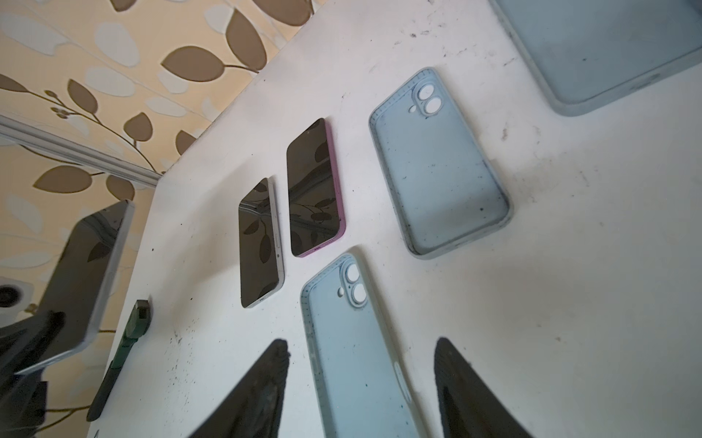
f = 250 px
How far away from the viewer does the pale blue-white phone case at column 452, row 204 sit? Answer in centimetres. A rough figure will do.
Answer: 18 cm
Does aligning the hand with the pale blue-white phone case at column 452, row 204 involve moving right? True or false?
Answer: True
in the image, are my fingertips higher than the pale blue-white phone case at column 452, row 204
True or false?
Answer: False
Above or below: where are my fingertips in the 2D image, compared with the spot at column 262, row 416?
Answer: Above
